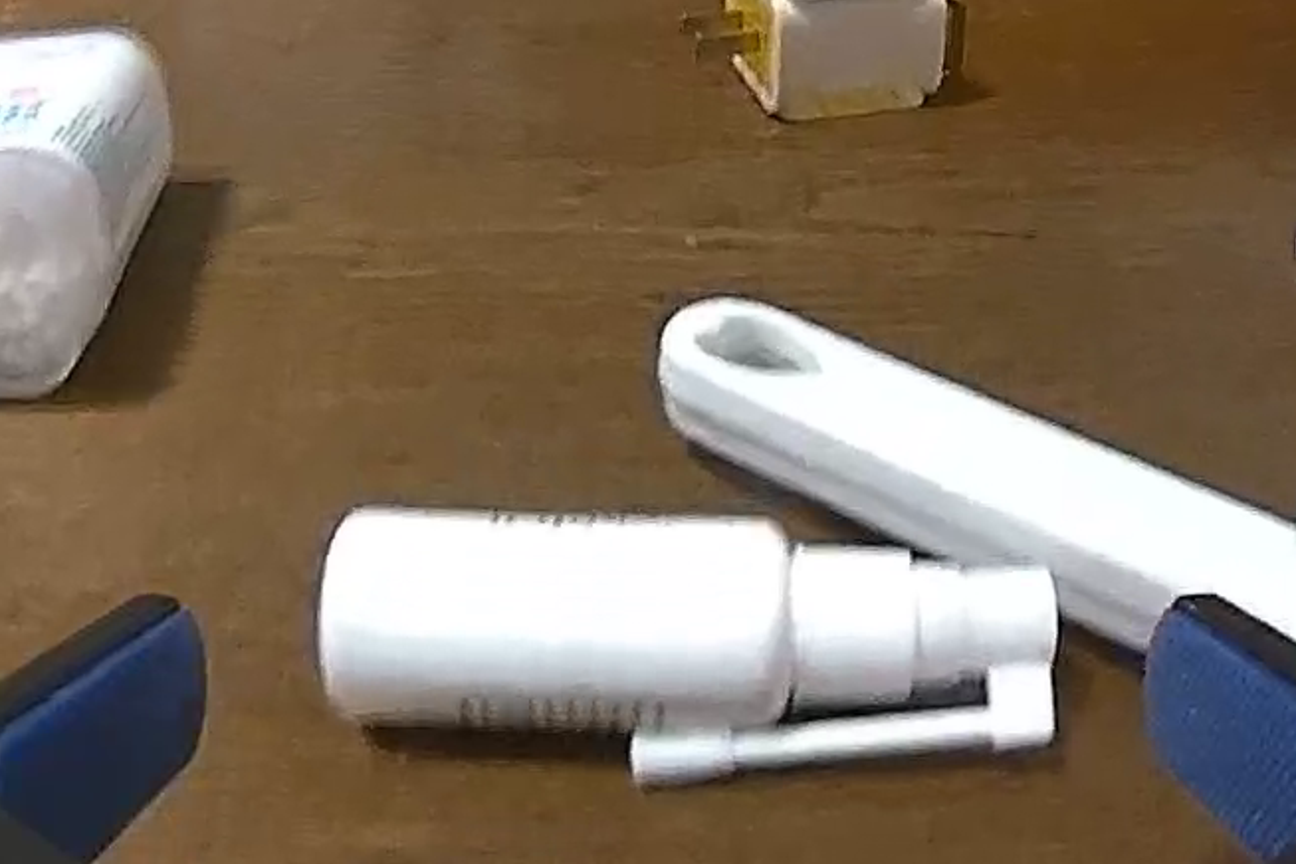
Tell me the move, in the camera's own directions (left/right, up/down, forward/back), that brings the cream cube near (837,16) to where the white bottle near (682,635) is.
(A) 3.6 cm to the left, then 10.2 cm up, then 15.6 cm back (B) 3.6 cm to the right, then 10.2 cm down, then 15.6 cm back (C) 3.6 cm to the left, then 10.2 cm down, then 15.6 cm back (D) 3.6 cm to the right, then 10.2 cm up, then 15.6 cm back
C
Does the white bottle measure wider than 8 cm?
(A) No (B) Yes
A
